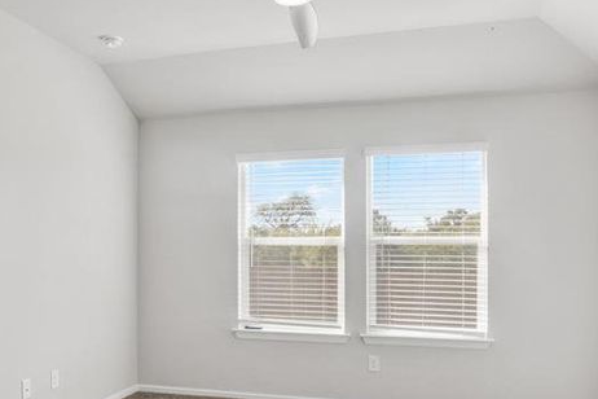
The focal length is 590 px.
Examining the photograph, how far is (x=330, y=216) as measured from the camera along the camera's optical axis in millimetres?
4875

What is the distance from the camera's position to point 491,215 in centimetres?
461

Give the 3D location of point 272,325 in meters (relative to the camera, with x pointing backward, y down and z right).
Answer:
(-4.89, 1.06, -0.23)

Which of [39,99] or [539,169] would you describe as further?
[539,169]

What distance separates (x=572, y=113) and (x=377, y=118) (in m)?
1.35

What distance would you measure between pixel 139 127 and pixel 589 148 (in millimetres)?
3489

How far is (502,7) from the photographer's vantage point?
3.75 meters

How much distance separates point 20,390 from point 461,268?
3.26 meters

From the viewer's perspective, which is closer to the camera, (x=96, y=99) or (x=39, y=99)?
(x=39, y=99)

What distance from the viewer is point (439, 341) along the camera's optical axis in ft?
15.0

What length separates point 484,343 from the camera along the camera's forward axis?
4.51 meters

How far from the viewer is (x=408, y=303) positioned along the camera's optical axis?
4693mm

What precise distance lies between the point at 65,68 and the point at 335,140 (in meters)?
2.12

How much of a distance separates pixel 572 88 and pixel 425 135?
1.02 m

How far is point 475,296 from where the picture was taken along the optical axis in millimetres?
4621

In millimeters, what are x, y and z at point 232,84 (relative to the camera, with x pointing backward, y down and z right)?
(-4649, -868, -529)

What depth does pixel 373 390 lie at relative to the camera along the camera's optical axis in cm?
465

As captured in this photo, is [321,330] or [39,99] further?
[321,330]

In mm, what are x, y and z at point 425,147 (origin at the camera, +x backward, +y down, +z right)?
(-4742, -381, 939)

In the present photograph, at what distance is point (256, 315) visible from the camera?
491 cm

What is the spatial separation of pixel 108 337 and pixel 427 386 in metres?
2.52
